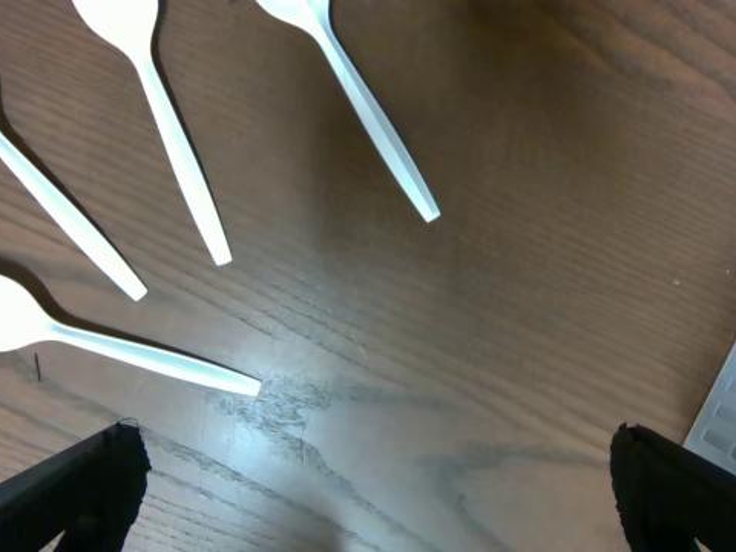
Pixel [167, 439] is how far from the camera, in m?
About 0.25 m
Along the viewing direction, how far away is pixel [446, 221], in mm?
About 242 mm
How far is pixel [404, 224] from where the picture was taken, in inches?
About 10 in
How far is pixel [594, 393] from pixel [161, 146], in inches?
About 10 in
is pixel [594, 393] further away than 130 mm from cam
Yep
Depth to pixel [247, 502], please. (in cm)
About 25 cm
